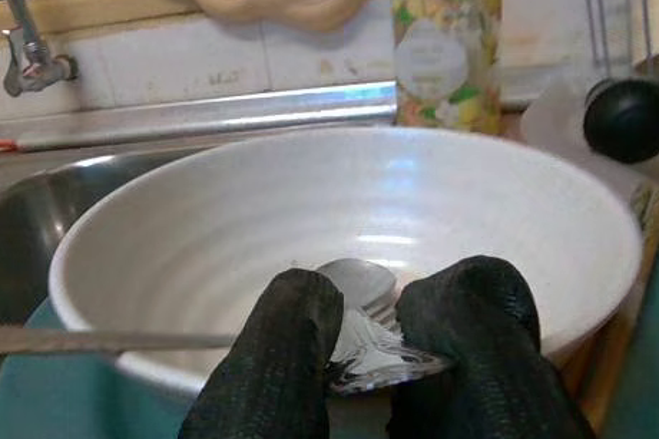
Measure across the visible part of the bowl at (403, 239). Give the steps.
Real size ≈ 15.9 cm
Edges: (82, 217), (639, 256)
Size in the image = sqrt((639 - 82)^2 + (256 - 217)^2) = 558 px
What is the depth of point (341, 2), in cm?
52.5
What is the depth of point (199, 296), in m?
0.203
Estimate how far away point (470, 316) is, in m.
0.077
